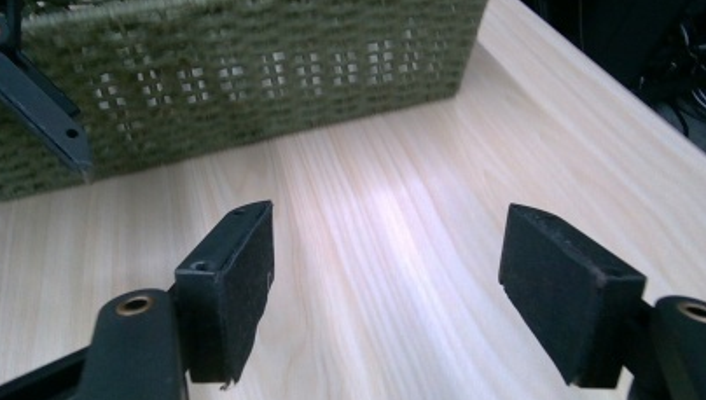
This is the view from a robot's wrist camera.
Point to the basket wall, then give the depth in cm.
<245, 68>, 25.2 cm
